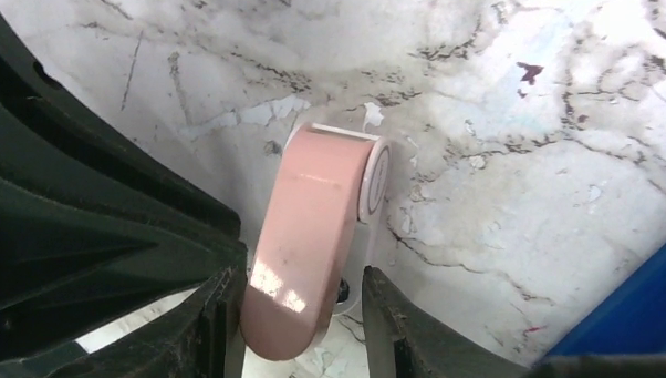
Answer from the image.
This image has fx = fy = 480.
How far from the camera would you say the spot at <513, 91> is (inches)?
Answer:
5.5 in
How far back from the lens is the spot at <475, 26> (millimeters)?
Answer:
139 mm
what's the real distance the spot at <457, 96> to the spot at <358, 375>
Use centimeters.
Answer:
10.5 cm
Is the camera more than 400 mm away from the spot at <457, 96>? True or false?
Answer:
False
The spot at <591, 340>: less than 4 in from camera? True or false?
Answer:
False
